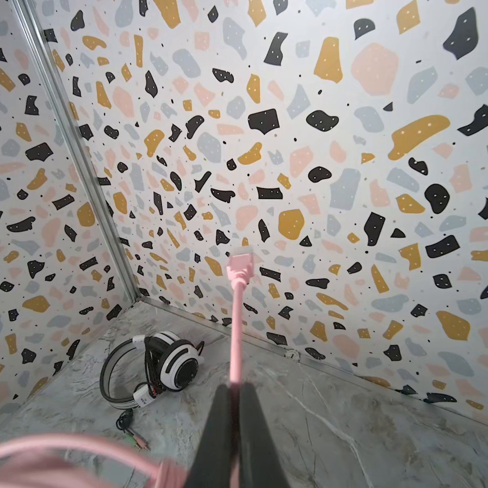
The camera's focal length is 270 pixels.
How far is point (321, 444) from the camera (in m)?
0.511
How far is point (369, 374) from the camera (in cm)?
61.4
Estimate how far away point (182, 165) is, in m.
0.607
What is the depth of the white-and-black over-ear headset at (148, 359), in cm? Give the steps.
Actual size ≈ 14.9 cm
Edge pixels: (138, 335), (162, 392)
Size in pixels = √((162 − 138)² + (392 − 335)²) = 62 px
Distance from the camera = focal length × actual size ÷ size in pixels = 270 × 14.9 ÷ 62 = 64.9 cm
